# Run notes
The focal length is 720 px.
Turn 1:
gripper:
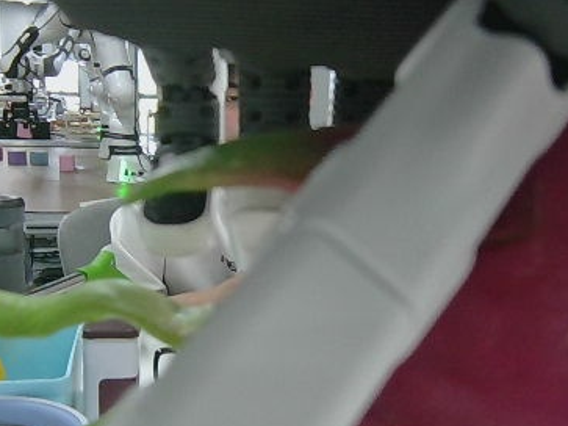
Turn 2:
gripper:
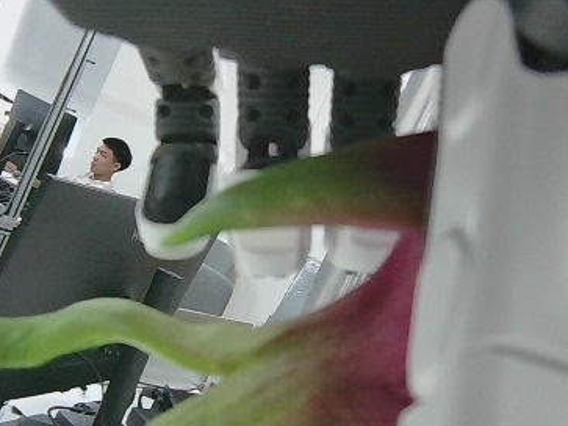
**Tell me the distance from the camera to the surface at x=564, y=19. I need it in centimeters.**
7.2 centimetres.

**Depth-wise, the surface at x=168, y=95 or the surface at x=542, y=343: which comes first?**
The surface at x=542, y=343.

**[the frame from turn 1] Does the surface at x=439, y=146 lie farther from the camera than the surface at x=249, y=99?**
No.

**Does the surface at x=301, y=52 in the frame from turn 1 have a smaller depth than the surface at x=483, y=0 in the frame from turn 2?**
No.

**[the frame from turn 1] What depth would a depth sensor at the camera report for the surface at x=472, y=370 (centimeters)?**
9.3 centimetres.

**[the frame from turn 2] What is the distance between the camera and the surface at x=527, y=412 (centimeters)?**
6.5 centimetres.

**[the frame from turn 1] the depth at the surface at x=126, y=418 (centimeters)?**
7.1 centimetres.

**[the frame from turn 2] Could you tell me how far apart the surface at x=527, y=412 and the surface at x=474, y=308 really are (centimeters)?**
1.1 centimetres.

